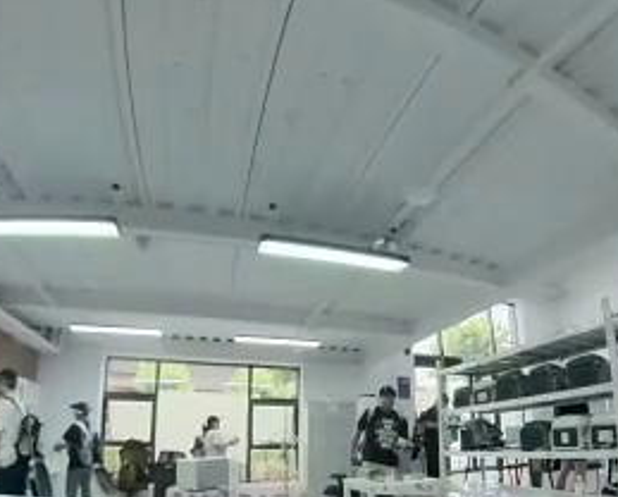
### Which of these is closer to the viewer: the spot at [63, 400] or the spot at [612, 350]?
The spot at [612, 350] is closest.

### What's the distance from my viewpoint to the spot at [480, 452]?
Maybe 255 cm.

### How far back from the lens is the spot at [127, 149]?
235 cm, roughly.

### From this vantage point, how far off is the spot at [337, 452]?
It's roughly 490 cm from the lens.

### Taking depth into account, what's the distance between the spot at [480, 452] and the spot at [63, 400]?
Close to 570 cm.

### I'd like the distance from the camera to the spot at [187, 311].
437 cm, roughly.

